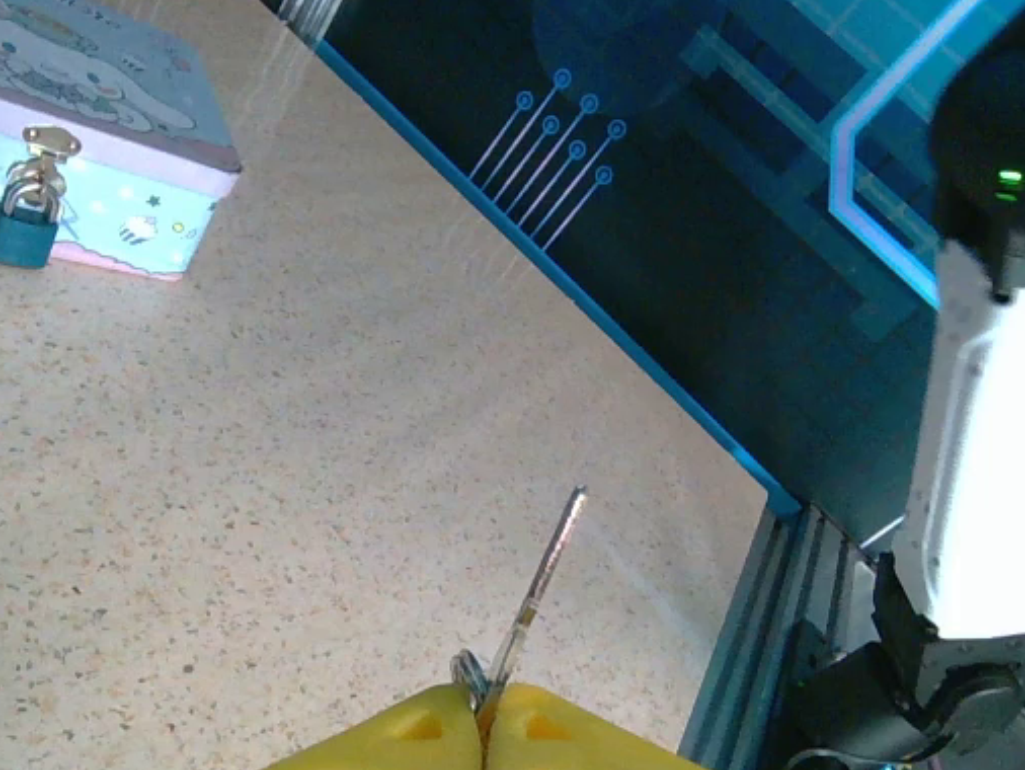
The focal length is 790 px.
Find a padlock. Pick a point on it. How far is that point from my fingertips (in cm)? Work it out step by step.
Where the fingertips would meet: at (484, 732), depth ~ 9.3 cm
Padlock: at (21, 232), depth ~ 35.1 cm
Forward = object depth - fingertip depth = 35.1 - 9.3 = 25.8 cm
Right of the fingertips ~ -20.4 cm
Down from the fingertips ~ -12.9 cm
Total distance = sqrt(forward**2 + right**2 + down**2) = sqrt(25.8**2 + (-20.4)**2 + (-12.9)**2) = 35.3 cm
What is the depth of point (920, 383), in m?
0.687
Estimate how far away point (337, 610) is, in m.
0.342
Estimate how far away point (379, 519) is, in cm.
39.5
